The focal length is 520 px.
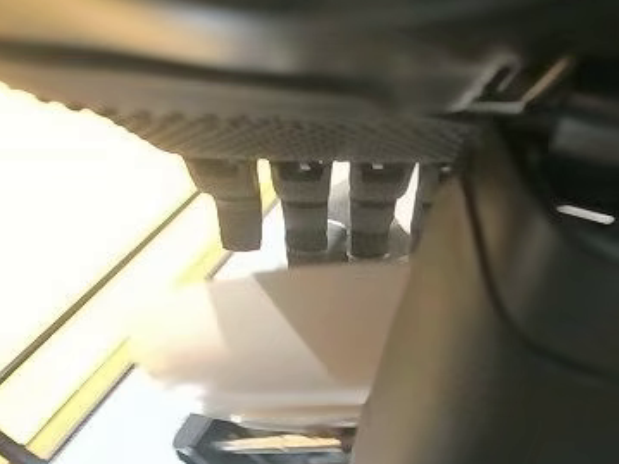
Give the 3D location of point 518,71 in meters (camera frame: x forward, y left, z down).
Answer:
(0.059, -0.023, -0.017)

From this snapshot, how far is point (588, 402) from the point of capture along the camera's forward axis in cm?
5.6

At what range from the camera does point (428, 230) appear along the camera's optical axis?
0.066m

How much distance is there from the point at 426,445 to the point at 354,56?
4.9 centimetres

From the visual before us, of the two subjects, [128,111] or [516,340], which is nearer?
[516,340]

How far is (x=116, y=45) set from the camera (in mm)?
63

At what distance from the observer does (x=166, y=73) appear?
2.65 inches

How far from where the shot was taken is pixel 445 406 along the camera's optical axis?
0.207ft

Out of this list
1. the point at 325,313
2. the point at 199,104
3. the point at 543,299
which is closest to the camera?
the point at 543,299

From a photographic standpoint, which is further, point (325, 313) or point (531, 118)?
point (325, 313)

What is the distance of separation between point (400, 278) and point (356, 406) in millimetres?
37

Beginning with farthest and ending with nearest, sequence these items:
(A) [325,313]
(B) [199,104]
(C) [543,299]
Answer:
(A) [325,313] → (B) [199,104] → (C) [543,299]

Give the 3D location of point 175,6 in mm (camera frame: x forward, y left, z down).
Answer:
(58, 13, -22)

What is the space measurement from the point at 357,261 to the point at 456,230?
0.182ft

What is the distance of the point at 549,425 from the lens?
0.191ft

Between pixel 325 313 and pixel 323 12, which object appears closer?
pixel 323 12

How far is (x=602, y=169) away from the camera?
2.19 inches

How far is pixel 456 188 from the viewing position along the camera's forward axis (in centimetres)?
6.6

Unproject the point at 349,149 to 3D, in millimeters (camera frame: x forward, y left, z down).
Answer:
(79, -6, -12)

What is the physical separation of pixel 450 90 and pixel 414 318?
0.095ft

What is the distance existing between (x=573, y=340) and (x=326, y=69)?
0.041m

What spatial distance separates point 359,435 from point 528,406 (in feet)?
0.109

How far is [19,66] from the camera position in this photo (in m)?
0.066
